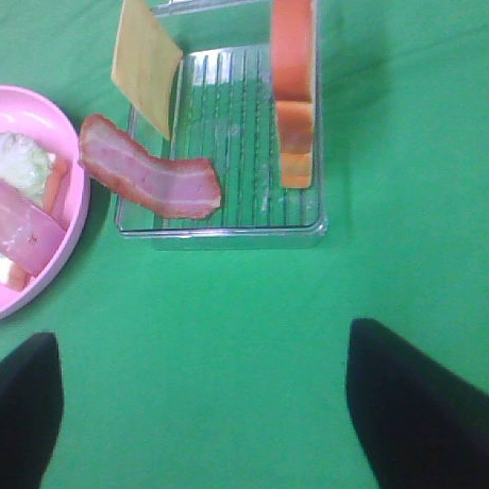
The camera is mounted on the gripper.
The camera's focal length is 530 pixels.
From where the picture was taken, the bacon at (181, 188) is about 15 in away.
